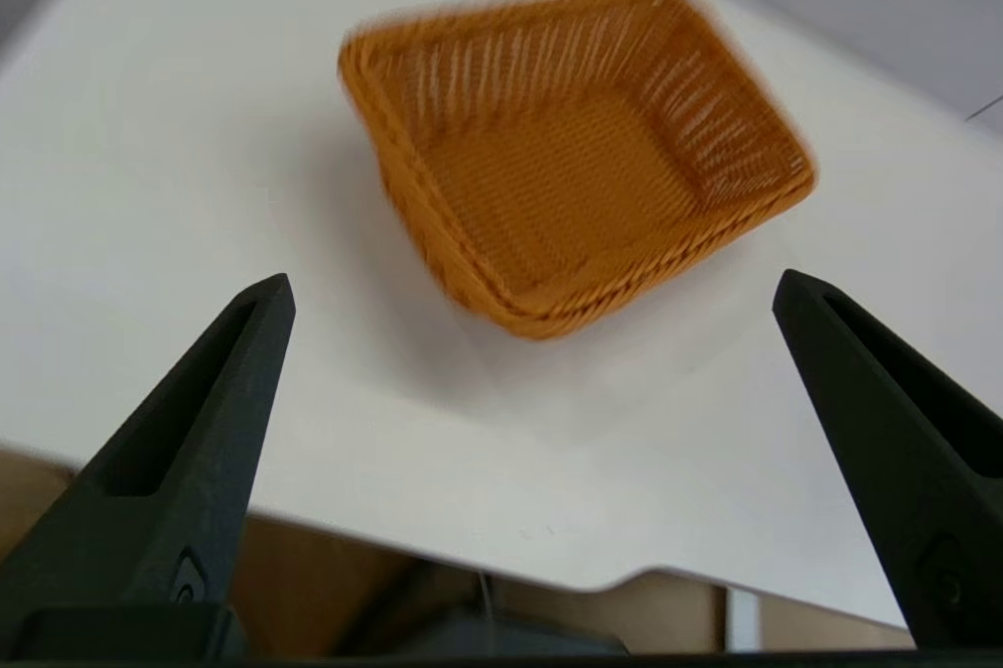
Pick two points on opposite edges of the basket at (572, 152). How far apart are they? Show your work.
True size ≈ 19.1 cm
Opposite edges: (498, 4), (660, 283)
Size in the image = √((660 − 498)² + (283 − 4)²) = 323 px
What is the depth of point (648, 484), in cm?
40.4
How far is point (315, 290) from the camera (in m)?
0.36
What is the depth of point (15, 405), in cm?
28.5
